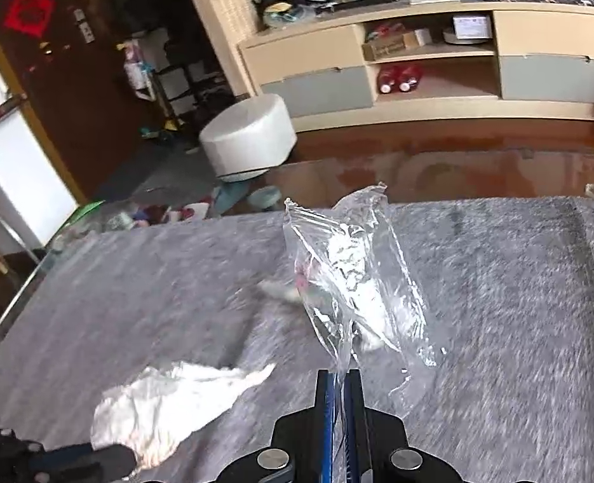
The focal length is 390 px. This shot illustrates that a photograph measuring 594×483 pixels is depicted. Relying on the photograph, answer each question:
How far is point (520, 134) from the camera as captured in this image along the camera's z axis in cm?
122.4

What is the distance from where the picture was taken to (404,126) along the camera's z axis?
1.488 metres

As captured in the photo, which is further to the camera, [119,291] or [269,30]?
[269,30]

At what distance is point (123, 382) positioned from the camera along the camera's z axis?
1.186 feet

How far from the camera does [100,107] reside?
2.152m

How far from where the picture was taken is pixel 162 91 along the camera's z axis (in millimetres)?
2118

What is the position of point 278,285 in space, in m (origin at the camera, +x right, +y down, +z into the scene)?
(-0.018, 0.043, 0.381)

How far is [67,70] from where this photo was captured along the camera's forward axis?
192.9 cm

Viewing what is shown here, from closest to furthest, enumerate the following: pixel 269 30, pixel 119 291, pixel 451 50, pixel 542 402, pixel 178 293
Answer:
pixel 542 402 → pixel 178 293 → pixel 119 291 → pixel 451 50 → pixel 269 30

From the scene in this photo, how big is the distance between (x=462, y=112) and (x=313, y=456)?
155.2 cm

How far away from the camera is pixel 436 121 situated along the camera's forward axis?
144.8 cm

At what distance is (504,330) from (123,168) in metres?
2.372

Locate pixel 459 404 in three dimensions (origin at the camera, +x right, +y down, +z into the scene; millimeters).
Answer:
(113, 113, 240)

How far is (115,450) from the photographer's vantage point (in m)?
0.149

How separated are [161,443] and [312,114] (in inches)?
62.90

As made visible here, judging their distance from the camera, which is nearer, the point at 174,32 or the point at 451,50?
the point at 451,50

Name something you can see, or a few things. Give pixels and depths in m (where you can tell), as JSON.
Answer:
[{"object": "clear bag", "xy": [360, 277]}, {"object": "white stool", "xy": [249, 137], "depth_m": 1.307}, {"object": "beige cabinet", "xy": [430, 54], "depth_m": 1.314}]

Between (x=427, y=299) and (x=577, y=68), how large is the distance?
1.348 m
